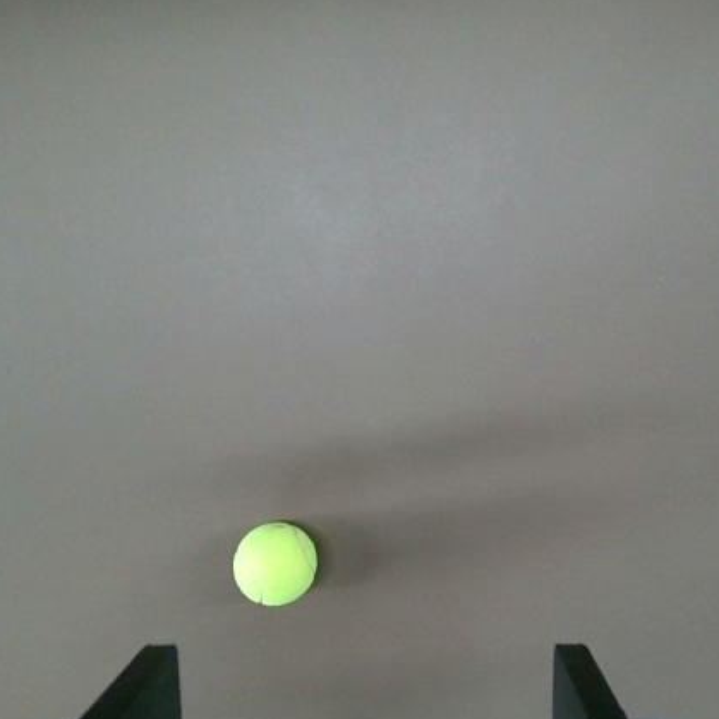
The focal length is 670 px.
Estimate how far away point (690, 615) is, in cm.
58.8
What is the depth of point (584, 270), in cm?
54.4
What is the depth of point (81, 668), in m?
0.586
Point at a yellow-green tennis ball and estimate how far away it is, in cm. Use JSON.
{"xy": [277, 555], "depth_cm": 52.2}
